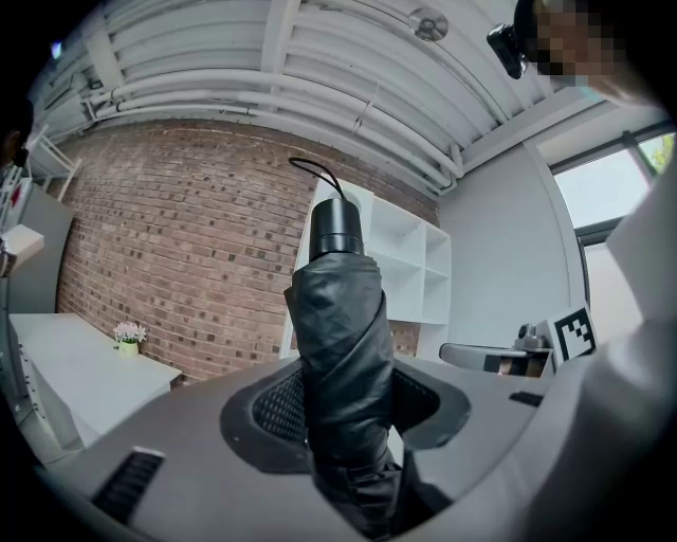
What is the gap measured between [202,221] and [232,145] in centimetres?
62.5

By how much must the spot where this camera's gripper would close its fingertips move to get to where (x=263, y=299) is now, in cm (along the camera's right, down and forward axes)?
(-43.1, 9.4, 72.1)

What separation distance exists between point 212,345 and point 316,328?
38.85 inches

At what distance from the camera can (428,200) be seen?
4.704ft

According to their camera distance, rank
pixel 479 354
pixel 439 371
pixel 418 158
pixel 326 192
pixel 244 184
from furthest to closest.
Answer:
1. pixel 418 158
2. pixel 244 184
3. pixel 326 192
4. pixel 479 354
5. pixel 439 371

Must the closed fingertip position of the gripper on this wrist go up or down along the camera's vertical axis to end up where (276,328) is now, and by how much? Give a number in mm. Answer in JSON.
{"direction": "down", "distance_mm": 262}

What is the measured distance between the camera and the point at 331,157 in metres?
1.103

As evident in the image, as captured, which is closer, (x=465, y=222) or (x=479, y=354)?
(x=479, y=354)

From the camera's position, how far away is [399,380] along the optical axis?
75 mm

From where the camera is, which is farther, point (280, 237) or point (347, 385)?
point (280, 237)

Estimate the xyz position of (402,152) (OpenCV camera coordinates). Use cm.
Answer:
(47.6, -91.6, 100.8)

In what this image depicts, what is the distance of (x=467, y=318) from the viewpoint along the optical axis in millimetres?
999

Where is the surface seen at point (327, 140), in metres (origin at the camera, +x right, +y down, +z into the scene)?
(-0.103, -1.068, 1.068)

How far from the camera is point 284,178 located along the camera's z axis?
94.9 centimetres

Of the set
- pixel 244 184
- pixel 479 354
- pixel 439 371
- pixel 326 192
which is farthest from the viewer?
pixel 244 184

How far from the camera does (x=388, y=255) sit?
2.575 ft

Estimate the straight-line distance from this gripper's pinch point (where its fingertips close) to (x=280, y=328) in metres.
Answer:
0.850

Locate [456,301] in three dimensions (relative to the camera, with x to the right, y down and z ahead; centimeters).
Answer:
(93.8, 23.1, 111.5)

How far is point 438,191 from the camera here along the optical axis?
128.1 centimetres

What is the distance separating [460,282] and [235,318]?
1597 mm

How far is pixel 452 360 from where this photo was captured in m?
0.162

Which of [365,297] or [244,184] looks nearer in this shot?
[365,297]

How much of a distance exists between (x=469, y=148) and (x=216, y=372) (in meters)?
2.581

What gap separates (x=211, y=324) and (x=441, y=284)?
1428 millimetres

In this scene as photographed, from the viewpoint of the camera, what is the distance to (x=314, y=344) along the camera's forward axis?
81mm

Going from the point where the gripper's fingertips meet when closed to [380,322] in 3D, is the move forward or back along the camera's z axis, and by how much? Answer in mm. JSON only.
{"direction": "back", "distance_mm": 22}

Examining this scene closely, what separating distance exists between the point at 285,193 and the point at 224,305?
0.768 meters
